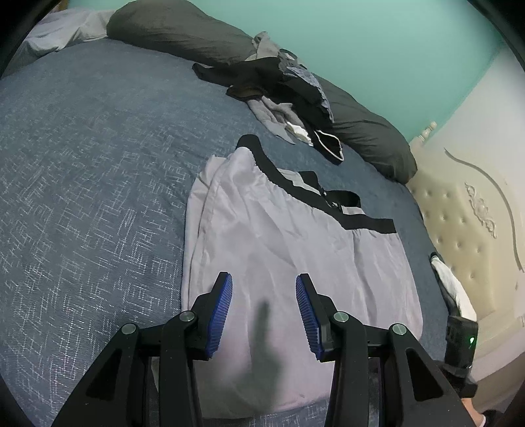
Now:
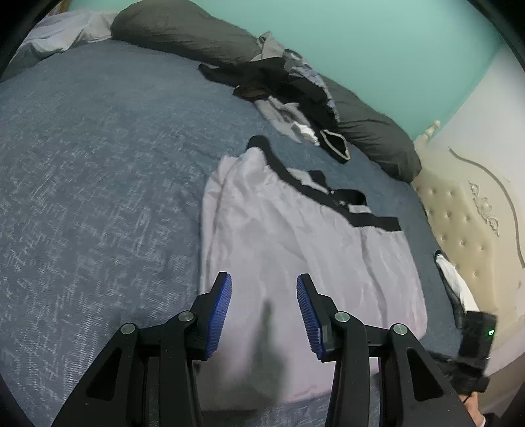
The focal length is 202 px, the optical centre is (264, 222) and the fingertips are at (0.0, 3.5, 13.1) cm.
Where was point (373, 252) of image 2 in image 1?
[366, 255]
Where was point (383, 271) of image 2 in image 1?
[376, 275]
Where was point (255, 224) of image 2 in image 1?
[241, 226]
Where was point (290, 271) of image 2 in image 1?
[277, 275]
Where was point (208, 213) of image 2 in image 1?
[193, 215]
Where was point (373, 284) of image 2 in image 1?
[364, 289]
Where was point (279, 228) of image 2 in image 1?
[267, 231]
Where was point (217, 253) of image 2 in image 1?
[200, 257]
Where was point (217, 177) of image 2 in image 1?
[203, 177]
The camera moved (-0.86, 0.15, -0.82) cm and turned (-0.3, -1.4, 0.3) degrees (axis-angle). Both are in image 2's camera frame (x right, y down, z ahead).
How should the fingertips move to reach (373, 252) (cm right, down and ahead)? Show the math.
Same point in image 1: (366, 255)
Lens distortion: too large to triangulate
Estimated depth ≈ 31.7 cm
Right of the camera ≈ 19.3 cm
Down from the camera ≈ 5.2 cm
From the fingertips = (right, down, depth) - fingertips = (19.3, 5.2, 31.7) - (0.0, 3.5, 13.1) = (19.3, 1.7, 18.6) cm
Between the fingers? no
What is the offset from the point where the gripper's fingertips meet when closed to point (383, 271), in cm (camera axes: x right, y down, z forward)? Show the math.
Same point in image 1: (376, 275)
Lens distortion: too large to triangulate
Estimated depth ≈ 29.7 cm
Right of the camera ≈ 20.6 cm
Down from the camera ≈ 8.4 cm
From the fingertips = (right, down, depth) - fingertips = (20.6, 8.4, 29.7) - (0.0, 3.5, 13.1) = (20.6, 4.9, 16.6) cm
Between the fingers? no
